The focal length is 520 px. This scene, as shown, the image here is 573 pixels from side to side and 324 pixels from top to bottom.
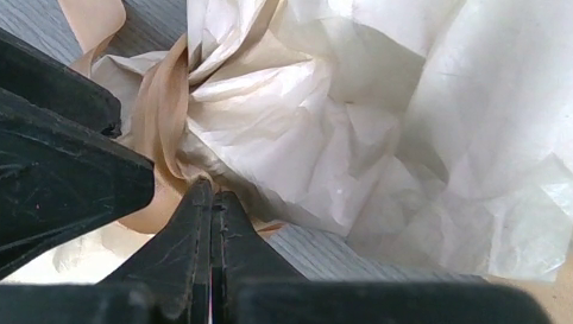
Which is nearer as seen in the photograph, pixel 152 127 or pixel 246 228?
pixel 246 228

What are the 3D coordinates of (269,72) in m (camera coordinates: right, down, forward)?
(-0.005, -0.023, 0.133)

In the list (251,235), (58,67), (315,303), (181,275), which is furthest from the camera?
(58,67)

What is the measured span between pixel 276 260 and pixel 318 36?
0.05m

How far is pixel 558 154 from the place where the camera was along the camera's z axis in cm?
8.9

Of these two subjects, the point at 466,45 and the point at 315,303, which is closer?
the point at 315,303

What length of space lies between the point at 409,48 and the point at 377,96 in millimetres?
16

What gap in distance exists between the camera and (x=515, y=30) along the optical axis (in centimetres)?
8.7

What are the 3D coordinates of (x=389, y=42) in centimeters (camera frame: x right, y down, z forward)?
(1.9, -2.3, 9.9)

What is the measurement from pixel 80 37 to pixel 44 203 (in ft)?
0.40

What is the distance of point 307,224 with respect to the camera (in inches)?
4.59

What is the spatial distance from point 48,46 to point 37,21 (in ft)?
0.04

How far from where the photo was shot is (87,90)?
13.4cm

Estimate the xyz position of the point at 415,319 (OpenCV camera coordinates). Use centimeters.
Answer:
(0.8, 1.0, 3.5)

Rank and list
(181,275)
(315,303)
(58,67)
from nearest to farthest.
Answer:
1. (315,303)
2. (181,275)
3. (58,67)

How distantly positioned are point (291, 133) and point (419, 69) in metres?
0.04

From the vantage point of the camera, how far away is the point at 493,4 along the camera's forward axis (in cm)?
8.7

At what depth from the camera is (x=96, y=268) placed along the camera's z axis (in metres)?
0.16

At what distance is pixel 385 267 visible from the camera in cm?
18.3

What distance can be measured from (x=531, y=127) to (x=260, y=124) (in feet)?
0.20

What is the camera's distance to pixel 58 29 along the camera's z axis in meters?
0.21

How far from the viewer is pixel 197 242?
99 millimetres

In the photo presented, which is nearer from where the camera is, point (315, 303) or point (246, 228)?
point (315, 303)
